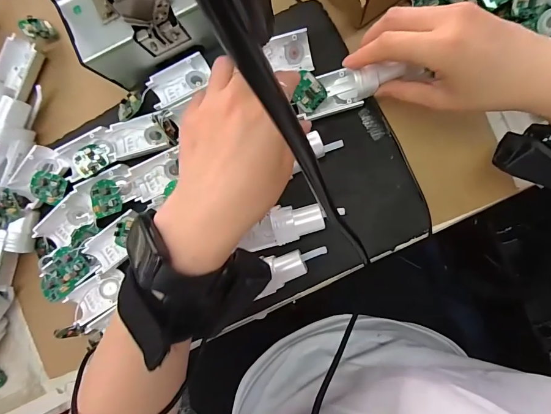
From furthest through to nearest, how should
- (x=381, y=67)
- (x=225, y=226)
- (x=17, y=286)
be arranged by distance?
1. (x=17, y=286)
2. (x=381, y=67)
3. (x=225, y=226)

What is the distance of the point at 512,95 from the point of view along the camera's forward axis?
217 mm

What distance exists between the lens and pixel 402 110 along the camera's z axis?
1.049 ft

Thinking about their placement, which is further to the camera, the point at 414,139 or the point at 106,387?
the point at 414,139

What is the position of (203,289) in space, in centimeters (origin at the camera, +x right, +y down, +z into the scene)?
(-4.4, 5.1, 21.0)

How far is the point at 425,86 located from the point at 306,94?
9.6cm

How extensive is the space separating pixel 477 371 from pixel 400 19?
11.25 inches

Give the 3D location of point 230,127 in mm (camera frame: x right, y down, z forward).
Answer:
(-26, -47, 200)

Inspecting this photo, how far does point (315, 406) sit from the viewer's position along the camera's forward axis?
0.273 metres

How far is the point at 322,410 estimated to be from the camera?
10.87 inches

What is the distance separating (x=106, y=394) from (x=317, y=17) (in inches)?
13.53

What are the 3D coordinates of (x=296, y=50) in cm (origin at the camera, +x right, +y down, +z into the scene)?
(2.0, -14.1, 30.8)

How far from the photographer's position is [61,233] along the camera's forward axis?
1.144 ft

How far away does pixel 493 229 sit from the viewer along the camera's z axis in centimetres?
48.9

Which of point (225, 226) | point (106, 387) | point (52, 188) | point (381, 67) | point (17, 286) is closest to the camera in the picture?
point (225, 226)

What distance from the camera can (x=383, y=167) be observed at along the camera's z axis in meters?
0.311

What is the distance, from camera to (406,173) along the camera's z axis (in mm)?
312

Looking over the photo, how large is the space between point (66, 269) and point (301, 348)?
10.46 inches

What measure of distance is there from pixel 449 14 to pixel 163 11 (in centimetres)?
20.6

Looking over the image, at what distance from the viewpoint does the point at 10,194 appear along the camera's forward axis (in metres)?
0.335

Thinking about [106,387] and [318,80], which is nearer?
[106,387]

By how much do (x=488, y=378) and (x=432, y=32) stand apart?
0.874 ft

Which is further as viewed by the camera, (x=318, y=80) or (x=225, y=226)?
(x=318, y=80)
